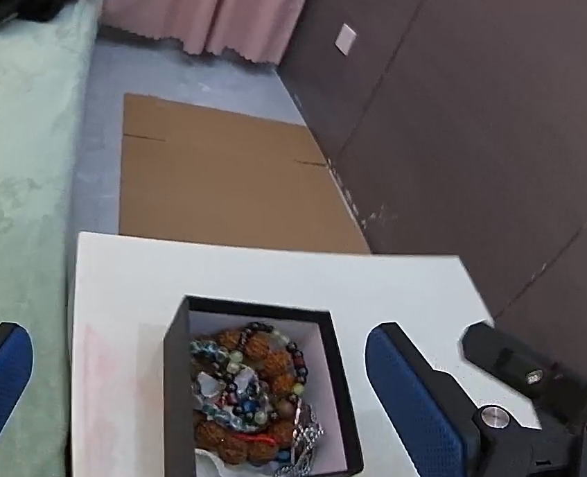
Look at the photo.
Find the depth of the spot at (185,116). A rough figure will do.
129cm

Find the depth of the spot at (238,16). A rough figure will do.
149cm

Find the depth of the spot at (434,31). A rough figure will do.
100cm

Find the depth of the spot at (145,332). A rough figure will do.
28cm

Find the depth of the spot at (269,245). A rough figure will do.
106cm

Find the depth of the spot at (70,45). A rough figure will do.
52cm

